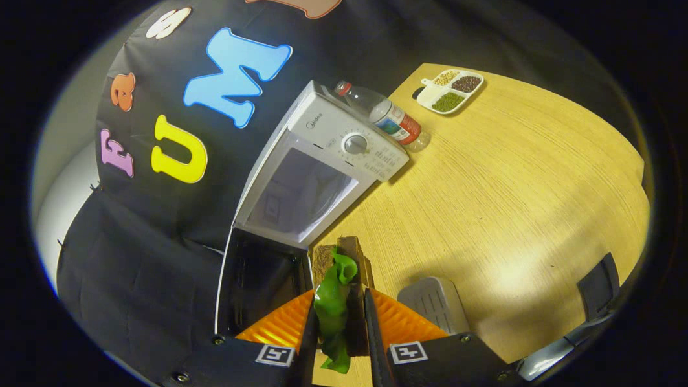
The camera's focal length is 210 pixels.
Camera-to-surface at (386, 276) range (cm)? Answer in JSON.
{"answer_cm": 33.7}
From the camera, how far is the surface at (190, 233) (cm)? Answer in JSON.
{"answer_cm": 95.0}
Estimate depth: the round wooden table near (505, 187). Answer in cm. Answer in JSON.
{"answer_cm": 23.9}
how far past the surface at (342, 136) is the surface at (279, 124), depth-wise
Answer in cm. Answer in JSON.
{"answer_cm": 25.7}
What is the distance between the camera and the surface at (377, 160) (cm)? Answer in JSON.
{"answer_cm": 37.7}
Say the depth of the surface at (432, 102). Answer in cm. Answer in JSON.
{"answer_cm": 41.8}
